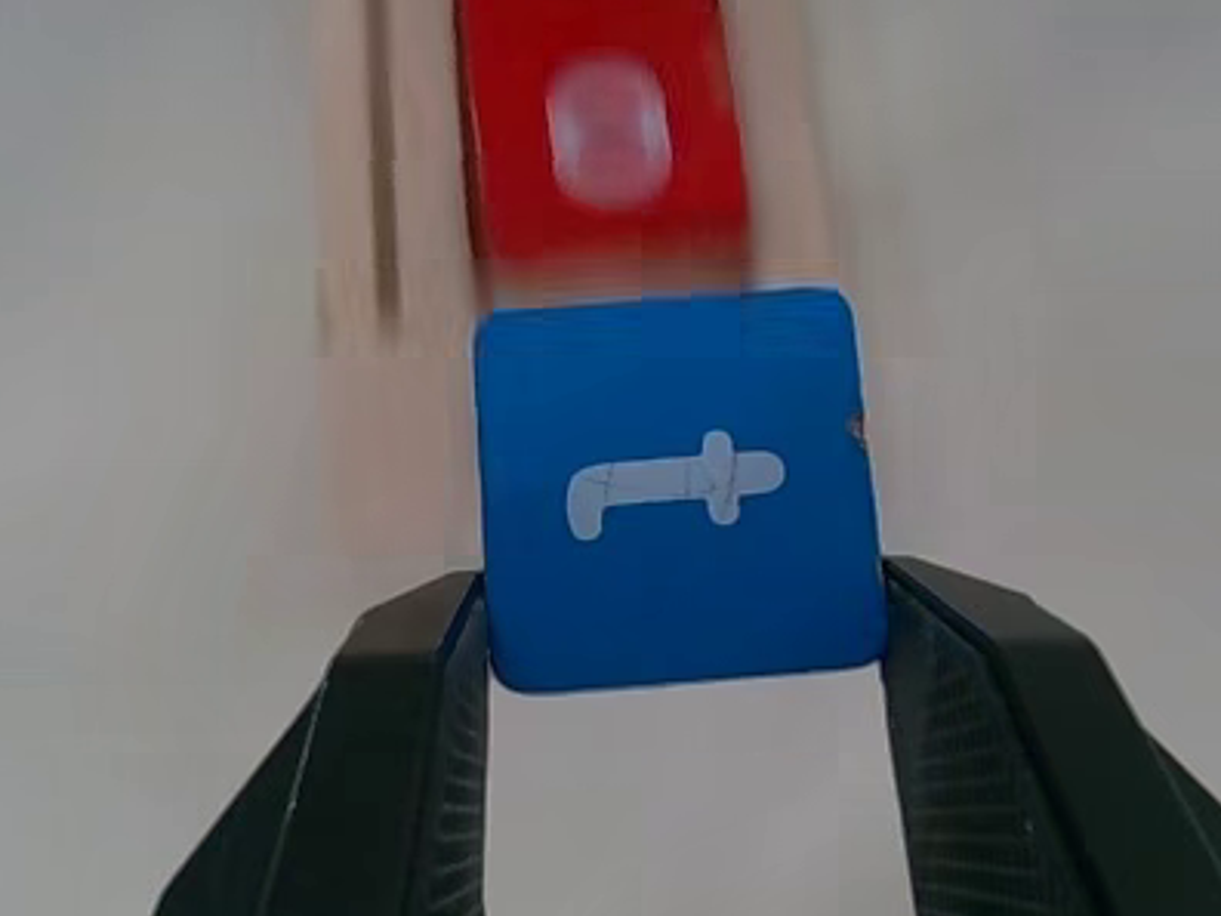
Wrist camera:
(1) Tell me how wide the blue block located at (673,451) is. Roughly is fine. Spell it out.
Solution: three centimetres
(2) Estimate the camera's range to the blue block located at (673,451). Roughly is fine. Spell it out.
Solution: ten centimetres
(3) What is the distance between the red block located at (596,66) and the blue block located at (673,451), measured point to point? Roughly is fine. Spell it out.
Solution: seven centimetres
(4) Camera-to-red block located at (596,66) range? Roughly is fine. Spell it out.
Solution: fifteen centimetres
